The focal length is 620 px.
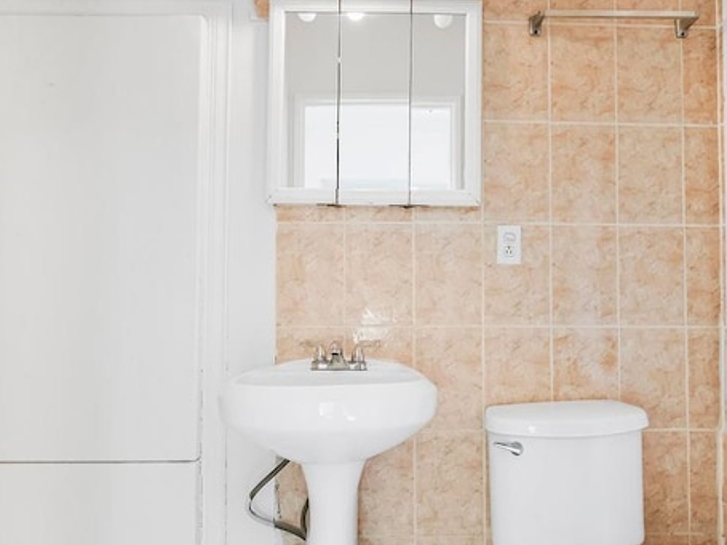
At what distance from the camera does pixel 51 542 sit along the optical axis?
1.56 metres

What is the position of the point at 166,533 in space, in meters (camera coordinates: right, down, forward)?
(-0.49, 0.66, 1.57)

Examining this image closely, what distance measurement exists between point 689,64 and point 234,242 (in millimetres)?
1314

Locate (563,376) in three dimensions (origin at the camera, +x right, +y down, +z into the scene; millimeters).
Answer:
(531, 276, 1619)

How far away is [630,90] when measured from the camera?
5.37ft

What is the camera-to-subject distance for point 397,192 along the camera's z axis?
1569mm

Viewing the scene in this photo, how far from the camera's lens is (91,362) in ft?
5.17

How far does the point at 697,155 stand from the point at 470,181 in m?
0.64

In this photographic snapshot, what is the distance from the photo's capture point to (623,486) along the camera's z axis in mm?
1447

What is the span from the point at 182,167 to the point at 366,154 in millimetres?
473

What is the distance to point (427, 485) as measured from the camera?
1.61 metres

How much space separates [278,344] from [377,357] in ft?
0.86

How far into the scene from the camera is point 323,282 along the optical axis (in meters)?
1.62

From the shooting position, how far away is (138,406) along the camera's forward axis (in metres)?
1.57

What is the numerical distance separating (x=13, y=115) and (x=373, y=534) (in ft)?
4.63

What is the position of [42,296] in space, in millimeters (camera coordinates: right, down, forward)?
(-810, 60, 1580)

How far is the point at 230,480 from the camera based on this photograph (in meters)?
1.60

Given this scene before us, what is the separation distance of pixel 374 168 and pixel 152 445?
0.90m
